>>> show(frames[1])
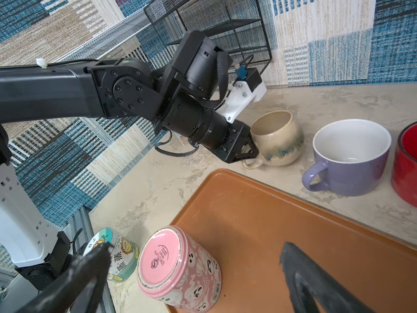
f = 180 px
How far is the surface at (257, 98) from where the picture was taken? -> 30.6 cm
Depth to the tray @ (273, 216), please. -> 33.0 cm
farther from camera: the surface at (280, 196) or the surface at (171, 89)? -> the surface at (280, 196)
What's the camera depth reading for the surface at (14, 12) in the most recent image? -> 44.5 cm
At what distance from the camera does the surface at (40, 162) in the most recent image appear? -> 55.4 cm
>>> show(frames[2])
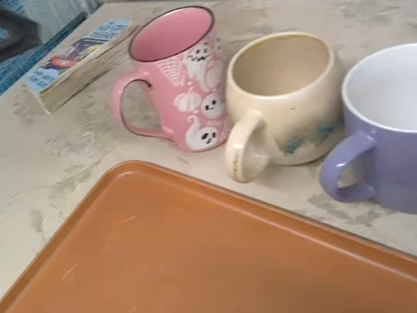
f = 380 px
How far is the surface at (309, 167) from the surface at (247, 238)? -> 8.8 cm
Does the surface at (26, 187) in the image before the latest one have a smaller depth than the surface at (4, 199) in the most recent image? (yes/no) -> no
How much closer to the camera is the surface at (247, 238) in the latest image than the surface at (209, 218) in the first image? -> 5.7 cm
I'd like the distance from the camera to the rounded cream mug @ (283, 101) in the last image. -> 30.1 cm
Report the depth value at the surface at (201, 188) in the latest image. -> 36.8 cm
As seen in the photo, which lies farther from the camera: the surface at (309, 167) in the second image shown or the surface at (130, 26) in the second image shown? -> the surface at (130, 26) in the second image shown
